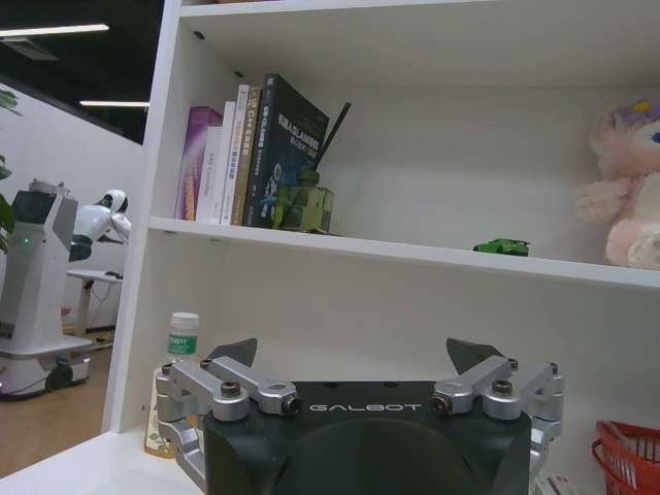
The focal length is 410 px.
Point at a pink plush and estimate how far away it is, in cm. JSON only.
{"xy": [624, 141], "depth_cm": 59.1}
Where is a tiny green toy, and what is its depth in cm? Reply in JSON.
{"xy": [502, 246], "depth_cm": 52.2}
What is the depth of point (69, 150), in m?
3.981
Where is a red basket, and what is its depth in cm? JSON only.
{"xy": [629, 456], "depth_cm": 51.5}
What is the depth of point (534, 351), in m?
0.694
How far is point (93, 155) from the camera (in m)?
4.216
